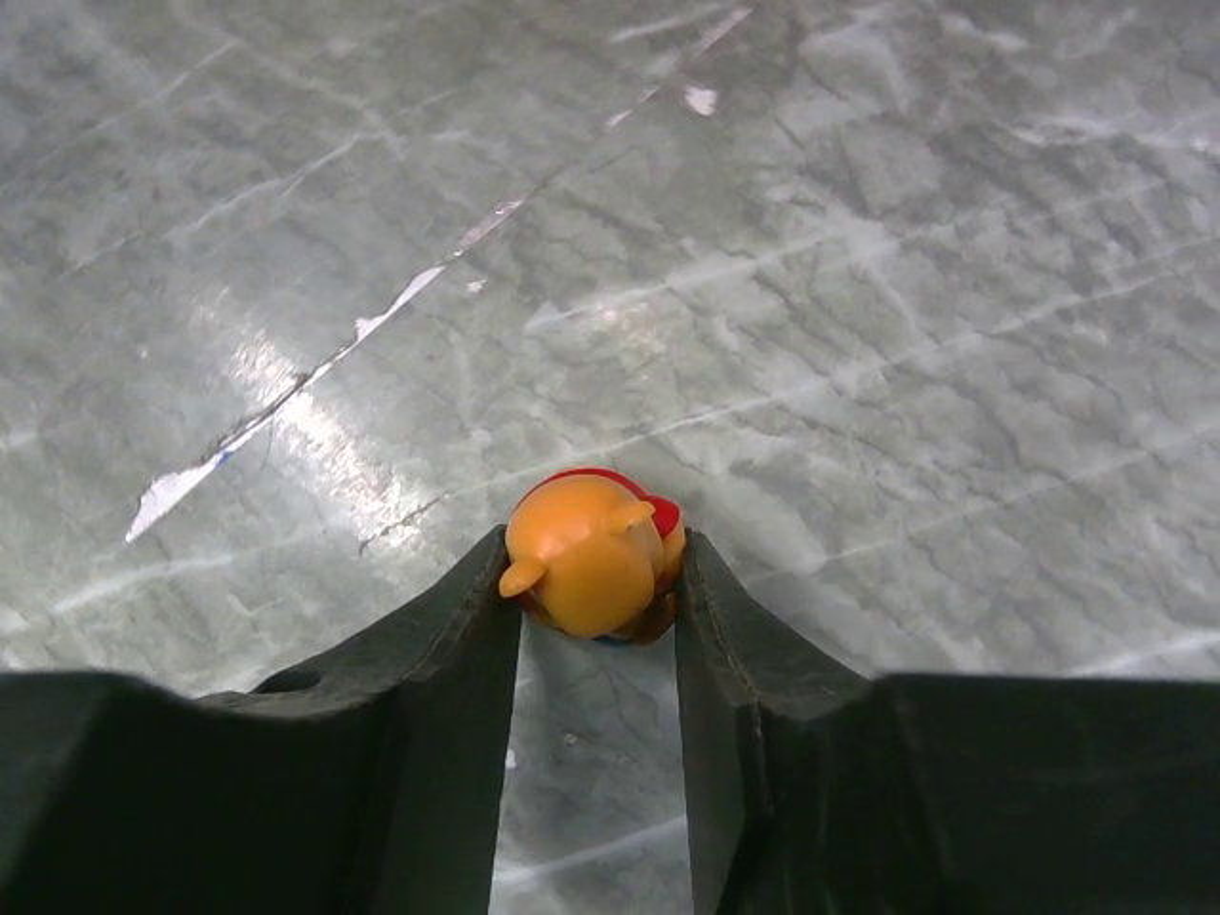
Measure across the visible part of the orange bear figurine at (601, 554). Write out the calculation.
True size ≈ 2.8 cm
Edges: (507, 542), (679, 565)
Size in the image = √((679 − 507)² + (565 − 542)²) = 174 px
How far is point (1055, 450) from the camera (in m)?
0.154
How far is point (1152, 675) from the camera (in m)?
0.153
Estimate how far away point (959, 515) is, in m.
0.154
